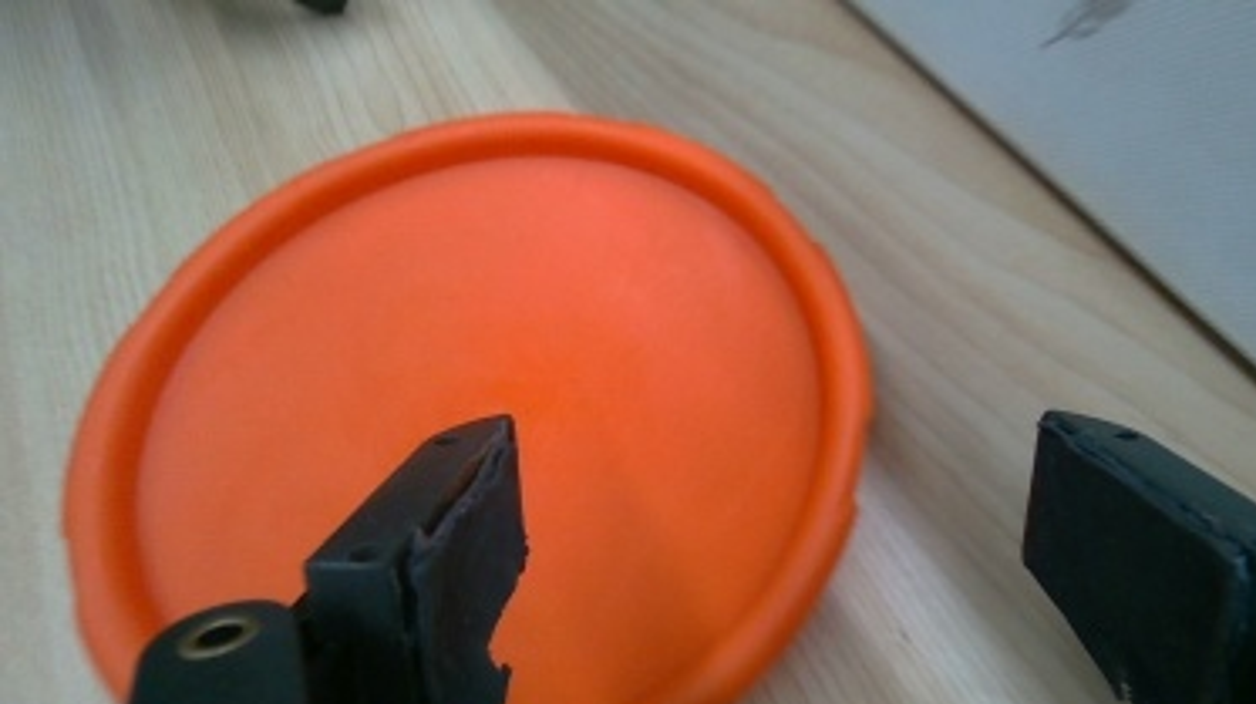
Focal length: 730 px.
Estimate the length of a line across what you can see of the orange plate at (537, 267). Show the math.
Actual size ≈ 15.3 cm
Opposite edges: (72, 459), (856, 459)
Apparent size = 856 − 72 = 784 px
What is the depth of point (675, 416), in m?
0.150
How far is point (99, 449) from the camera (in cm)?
14.5
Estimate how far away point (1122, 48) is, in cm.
14.9
